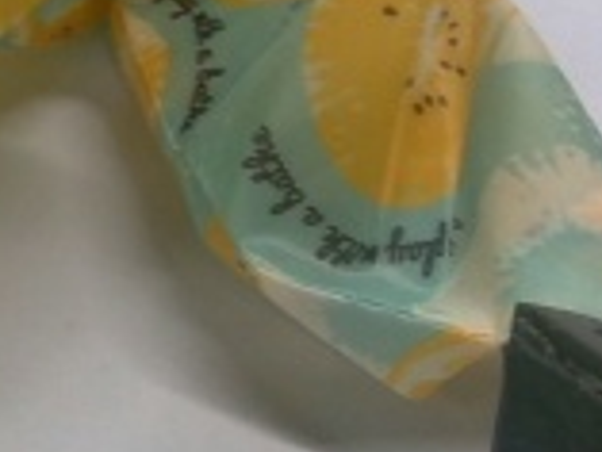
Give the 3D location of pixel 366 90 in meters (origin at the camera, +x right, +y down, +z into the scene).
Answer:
(0.008, -0.019, 0.123)

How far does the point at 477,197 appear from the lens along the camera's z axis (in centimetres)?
13.7

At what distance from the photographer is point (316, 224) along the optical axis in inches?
5.05

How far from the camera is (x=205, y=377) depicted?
15.8cm

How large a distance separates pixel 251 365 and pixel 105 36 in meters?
0.09

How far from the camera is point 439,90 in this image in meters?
0.14

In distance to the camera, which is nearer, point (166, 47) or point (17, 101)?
point (166, 47)

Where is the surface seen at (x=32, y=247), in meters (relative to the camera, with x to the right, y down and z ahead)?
(-0.055, 0.004, 0.166)

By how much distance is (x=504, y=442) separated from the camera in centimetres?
9.9

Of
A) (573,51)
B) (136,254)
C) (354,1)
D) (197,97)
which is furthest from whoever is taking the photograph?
(573,51)

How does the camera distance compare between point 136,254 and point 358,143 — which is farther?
point 136,254

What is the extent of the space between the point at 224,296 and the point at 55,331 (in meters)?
0.03

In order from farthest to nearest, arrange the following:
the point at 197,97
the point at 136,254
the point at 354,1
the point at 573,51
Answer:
the point at 573,51, the point at 136,254, the point at 197,97, the point at 354,1

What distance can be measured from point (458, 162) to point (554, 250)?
0.068ft

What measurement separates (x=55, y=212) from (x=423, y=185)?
79 millimetres

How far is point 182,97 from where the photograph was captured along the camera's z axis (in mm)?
145

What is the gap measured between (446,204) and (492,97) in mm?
22

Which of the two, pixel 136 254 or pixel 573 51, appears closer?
pixel 136 254

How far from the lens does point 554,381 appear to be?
9.0cm

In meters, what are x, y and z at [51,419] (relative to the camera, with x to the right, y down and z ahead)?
(-0.046, 0.036, 0.148)

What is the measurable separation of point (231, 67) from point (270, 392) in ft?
0.20

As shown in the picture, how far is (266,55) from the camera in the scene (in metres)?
0.13

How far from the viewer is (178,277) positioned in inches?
6.62
